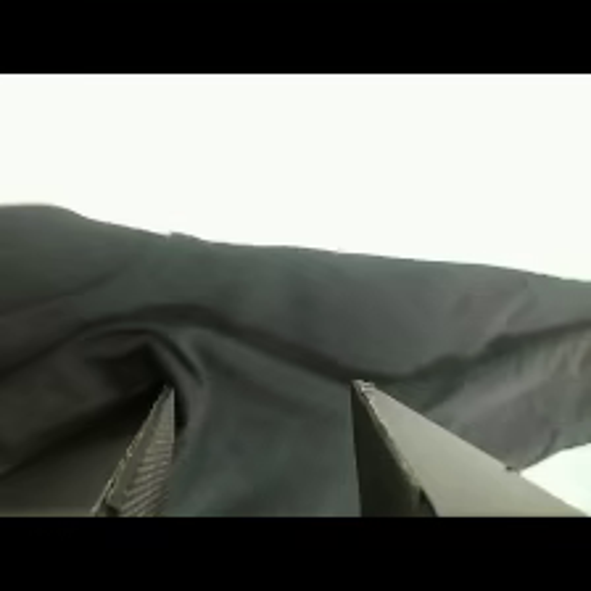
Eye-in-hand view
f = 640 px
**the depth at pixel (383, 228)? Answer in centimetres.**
approx. 27.3 centimetres

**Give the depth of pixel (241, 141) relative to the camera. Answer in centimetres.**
approx. 20.5 centimetres

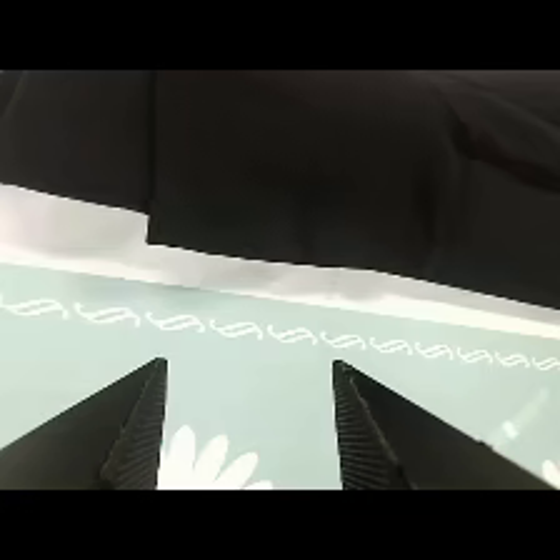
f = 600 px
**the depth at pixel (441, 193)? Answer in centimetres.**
approx. 35.3 centimetres

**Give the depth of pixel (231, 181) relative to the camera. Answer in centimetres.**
approx. 30.4 centimetres

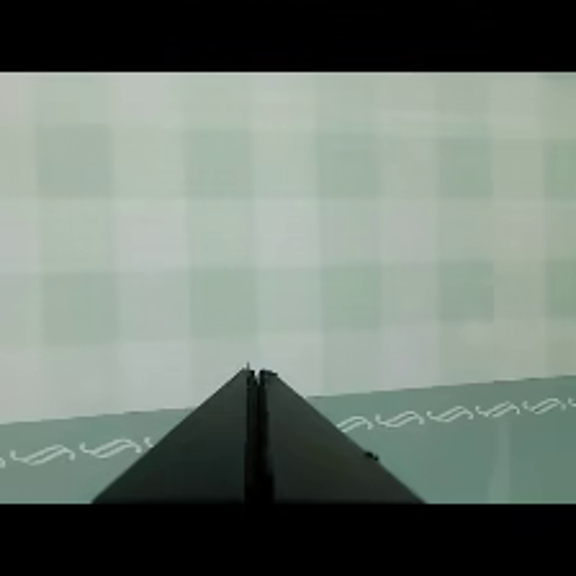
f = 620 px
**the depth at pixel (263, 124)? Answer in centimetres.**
approx. 35.4 centimetres

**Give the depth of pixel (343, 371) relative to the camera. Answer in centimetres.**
approx. 37.1 centimetres

